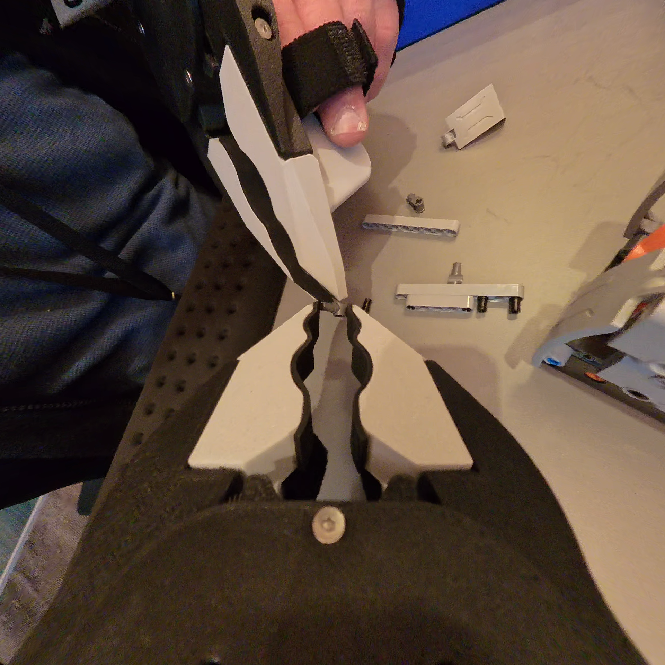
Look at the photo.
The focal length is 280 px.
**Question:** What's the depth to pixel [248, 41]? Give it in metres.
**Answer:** 0.088

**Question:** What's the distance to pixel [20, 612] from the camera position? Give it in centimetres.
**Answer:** 113.0

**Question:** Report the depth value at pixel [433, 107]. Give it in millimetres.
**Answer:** 242

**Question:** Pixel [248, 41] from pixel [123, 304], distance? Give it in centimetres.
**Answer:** 21.6

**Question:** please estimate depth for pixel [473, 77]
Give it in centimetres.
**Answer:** 23.8

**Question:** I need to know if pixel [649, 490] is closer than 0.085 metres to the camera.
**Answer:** No

